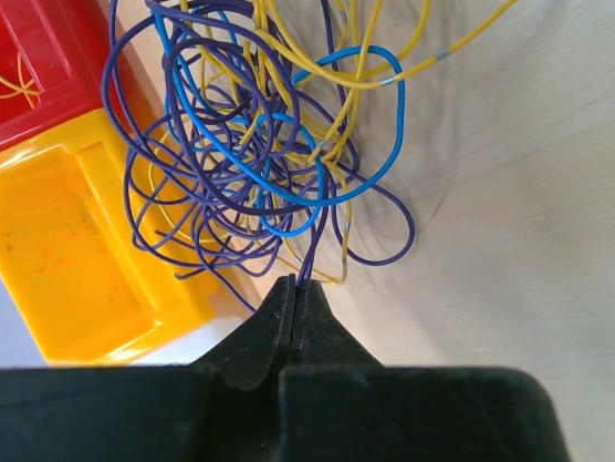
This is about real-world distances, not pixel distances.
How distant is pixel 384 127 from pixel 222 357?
0.100 metres

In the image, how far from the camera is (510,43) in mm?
114

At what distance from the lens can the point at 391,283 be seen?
0.574 feet

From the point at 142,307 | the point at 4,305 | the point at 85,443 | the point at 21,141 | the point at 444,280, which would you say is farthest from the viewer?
the point at 4,305

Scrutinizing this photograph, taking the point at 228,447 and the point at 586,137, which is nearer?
the point at 228,447

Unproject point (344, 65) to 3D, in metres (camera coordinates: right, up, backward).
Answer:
(0.013, 0.055, -0.146)

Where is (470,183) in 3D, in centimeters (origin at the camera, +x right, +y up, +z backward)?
(5.2, 1.5, -13.6)

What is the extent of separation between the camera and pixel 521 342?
0.145 m

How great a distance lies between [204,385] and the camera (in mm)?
37

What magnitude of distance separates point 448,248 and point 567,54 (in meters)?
0.069

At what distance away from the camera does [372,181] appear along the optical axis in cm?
13.4

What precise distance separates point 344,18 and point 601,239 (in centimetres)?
10.2

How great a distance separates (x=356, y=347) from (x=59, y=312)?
313 mm

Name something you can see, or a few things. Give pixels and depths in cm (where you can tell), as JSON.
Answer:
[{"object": "cables", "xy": [270, 154]}, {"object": "yellow bin", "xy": [60, 254], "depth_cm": 33.6}]

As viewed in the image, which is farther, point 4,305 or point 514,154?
point 4,305

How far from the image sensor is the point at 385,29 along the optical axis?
13.5 cm

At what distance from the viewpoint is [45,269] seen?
0.328 metres

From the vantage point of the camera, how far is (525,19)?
0.110 meters
